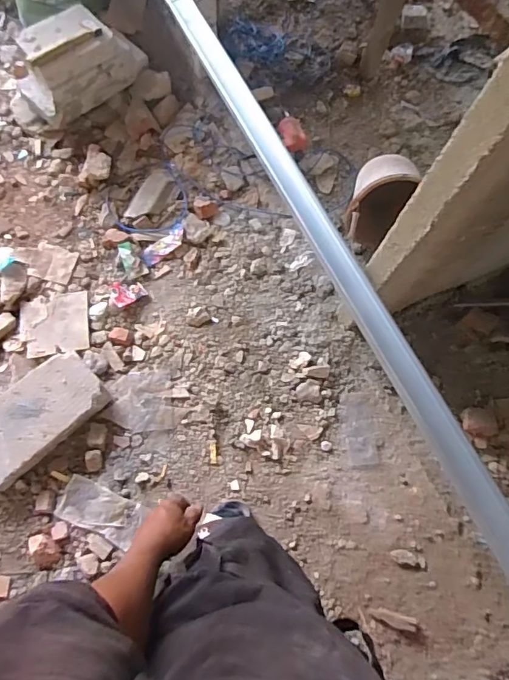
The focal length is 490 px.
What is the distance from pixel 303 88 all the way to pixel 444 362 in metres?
1.124

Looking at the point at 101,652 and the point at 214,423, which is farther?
the point at 214,423

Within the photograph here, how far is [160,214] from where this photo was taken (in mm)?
1607

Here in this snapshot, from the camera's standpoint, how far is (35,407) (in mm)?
1332

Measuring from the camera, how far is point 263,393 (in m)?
1.445

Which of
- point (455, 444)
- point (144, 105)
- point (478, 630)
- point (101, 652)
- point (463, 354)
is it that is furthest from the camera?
point (144, 105)

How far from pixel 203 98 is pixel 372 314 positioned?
3.687 feet

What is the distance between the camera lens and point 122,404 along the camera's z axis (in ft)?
4.649

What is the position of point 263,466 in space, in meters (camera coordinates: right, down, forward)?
(0.021, 0.342, 1.376)

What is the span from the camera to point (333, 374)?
144.9 cm

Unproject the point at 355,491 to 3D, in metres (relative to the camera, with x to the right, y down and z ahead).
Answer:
(0.269, 0.400, 1.361)

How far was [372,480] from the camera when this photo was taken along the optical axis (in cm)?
136.8

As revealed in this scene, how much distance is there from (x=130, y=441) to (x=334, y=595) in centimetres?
65.7

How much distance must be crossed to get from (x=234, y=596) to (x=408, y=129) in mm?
1701

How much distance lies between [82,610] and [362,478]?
42.46 inches

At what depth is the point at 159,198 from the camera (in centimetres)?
162.4

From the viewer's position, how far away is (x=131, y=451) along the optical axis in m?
1.383

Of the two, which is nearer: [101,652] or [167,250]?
[101,652]

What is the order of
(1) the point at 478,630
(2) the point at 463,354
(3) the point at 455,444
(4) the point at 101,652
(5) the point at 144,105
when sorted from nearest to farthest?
(4) the point at 101,652 < (3) the point at 455,444 < (1) the point at 478,630 < (2) the point at 463,354 < (5) the point at 144,105

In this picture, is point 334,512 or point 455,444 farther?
point 334,512

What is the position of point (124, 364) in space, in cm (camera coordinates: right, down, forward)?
(-39.4, 6.8, 145.9)

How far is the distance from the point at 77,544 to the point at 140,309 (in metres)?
0.676

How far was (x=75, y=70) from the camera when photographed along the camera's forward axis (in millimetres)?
1508
